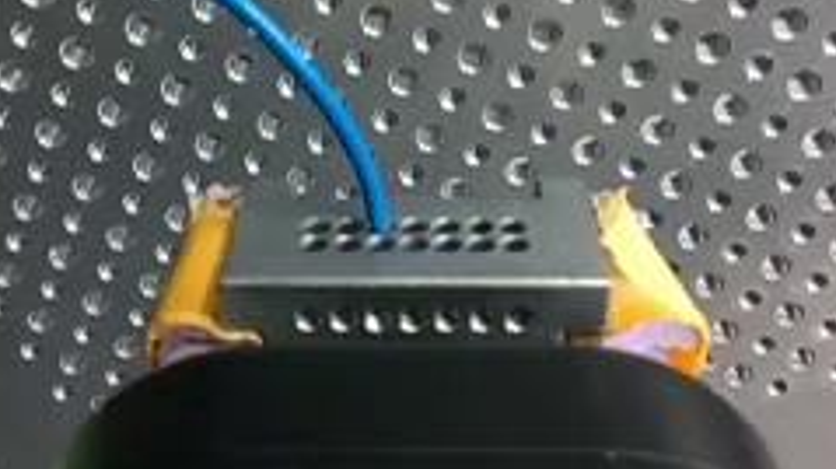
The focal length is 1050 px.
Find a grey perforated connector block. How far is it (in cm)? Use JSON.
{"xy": [487, 274], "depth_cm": 10.7}
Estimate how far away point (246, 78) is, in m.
0.29
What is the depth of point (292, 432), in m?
0.08
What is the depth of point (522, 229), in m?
0.12
